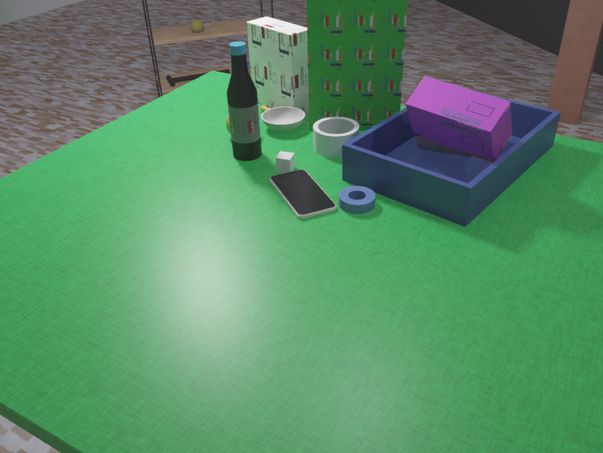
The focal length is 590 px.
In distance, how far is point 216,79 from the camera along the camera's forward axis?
161.4 cm

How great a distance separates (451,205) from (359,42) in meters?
0.42

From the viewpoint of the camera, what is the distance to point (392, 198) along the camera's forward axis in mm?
1074

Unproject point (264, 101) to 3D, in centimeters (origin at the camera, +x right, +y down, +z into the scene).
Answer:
(-8.9, -30.4, 144.2)

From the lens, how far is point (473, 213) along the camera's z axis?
3.289 feet

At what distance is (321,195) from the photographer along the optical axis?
1.08 m

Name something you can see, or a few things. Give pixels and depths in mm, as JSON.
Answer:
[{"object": "box", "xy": [279, 63], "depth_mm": 1341}, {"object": "phone", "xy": [302, 194], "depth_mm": 1083}, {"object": "bowl", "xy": [283, 118], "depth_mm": 1367}]

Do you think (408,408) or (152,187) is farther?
(152,187)

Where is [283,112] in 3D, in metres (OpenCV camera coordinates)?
(-0.043, -0.262, 1.368)

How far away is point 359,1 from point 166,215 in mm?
562

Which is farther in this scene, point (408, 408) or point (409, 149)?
point (409, 149)

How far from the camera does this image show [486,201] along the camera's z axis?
3.387 ft

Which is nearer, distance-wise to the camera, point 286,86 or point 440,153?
point 440,153

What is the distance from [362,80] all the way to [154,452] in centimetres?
87.0

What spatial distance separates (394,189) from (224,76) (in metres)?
0.77

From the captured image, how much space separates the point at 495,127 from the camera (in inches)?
39.70

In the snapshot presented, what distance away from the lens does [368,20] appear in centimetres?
118.3

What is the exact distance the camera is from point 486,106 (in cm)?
102.7
